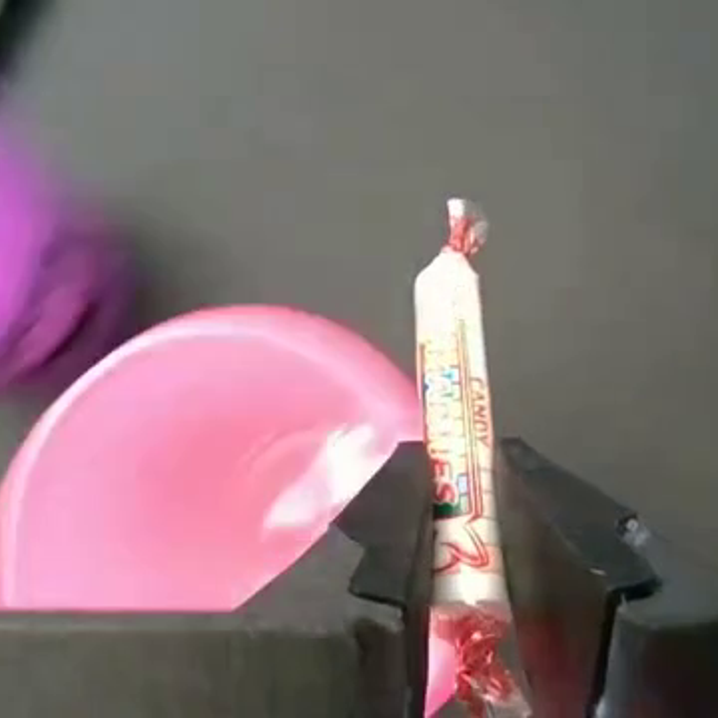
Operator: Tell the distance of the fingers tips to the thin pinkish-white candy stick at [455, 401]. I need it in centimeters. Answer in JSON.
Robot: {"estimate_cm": 1.3}
